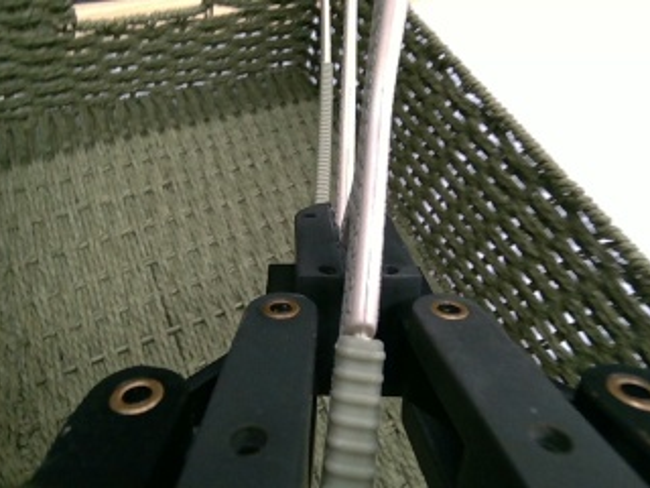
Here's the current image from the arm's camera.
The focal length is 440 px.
Input: How distant is the spot at (352,350) from the spot at (9,137) (meters)?
Output: 0.327 m
Input: How distant is the spot at (421,413) from the spot at (480,373) (meters)?
Output: 0.020 m
Input: How distant is the spot at (433,360) from the spot at (110,21) (meters)?
Output: 0.307 m
Input: Which is farther away in this picture, the spot at (352,350) or the spot at (214,354)?
Output: the spot at (214,354)
Input: What's the distance to the spot at (110,21) from the camera position (meters)?
Output: 0.279 m
